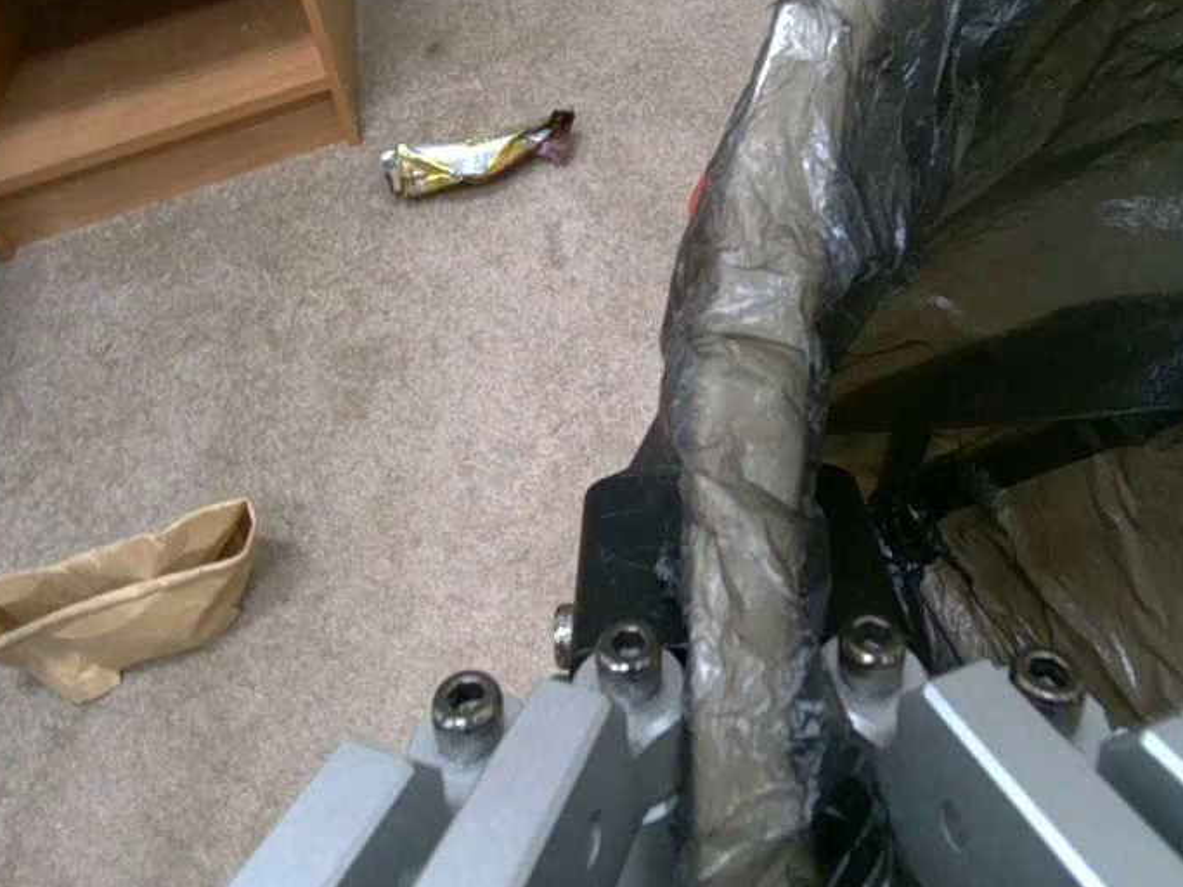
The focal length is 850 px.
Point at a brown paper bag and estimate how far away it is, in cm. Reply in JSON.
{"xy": [115, 598], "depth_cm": 62.7}
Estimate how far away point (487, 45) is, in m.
1.064
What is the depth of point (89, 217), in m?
0.976
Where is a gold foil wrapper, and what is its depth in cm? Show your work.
Pixel: (473, 155)
Opposite edges: (387, 177), (566, 137)
Apparent span = sqrt((566 - 387)**2 + (177 - 137)**2) = 183 px
Actual span ~ 19.9 cm
Depth = focal length * actual span / apparent span = 850 * 19.9 / 183 = 92.4 cm
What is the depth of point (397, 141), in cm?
98.7
